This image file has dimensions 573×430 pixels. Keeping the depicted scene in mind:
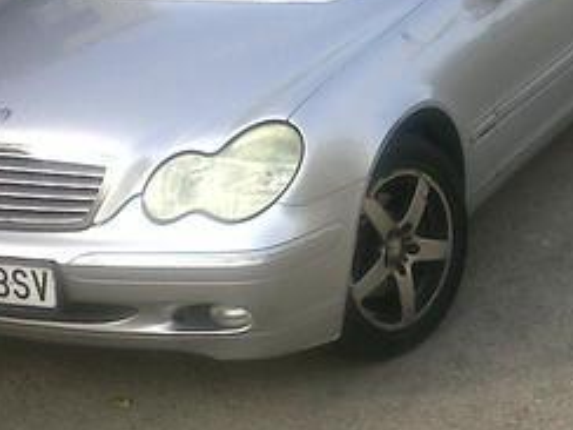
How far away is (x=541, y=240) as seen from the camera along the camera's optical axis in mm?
4904

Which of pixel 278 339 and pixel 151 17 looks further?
pixel 151 17

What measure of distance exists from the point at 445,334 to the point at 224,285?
0.99 metres

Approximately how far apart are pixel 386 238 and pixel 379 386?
0.42 metres

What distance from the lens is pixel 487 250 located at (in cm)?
483

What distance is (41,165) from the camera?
3.61m

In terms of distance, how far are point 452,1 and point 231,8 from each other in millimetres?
705

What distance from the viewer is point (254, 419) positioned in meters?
3.76

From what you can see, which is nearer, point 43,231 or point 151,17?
point 43,231

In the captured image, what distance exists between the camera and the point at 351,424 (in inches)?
145

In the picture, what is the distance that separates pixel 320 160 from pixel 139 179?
47 cm

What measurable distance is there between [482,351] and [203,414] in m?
0.86

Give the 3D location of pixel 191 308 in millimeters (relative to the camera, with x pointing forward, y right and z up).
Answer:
(3556, -244, -242)

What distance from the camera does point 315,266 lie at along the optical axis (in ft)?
11.7

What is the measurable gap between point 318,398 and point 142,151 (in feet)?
2.90

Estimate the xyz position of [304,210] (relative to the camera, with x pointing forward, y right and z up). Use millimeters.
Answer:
(3499, 46, 13)

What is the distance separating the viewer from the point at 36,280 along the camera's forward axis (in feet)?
11.7

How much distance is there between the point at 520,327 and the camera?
4185 mm

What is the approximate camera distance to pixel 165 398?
3.91 meters

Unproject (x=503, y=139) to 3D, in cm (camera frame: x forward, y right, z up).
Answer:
(455, 74, 26)
